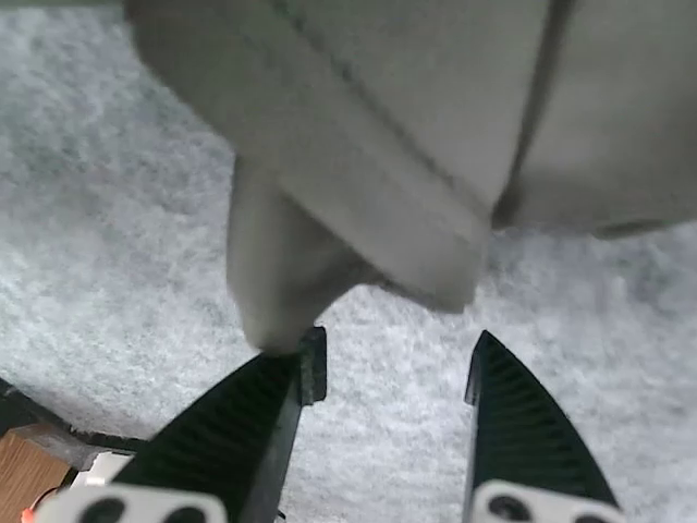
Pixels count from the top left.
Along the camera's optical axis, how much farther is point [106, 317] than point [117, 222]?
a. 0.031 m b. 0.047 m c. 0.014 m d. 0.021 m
a
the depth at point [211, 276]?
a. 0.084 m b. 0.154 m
b
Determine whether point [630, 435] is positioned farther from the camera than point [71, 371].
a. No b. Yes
a
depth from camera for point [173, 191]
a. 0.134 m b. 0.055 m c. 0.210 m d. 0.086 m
a
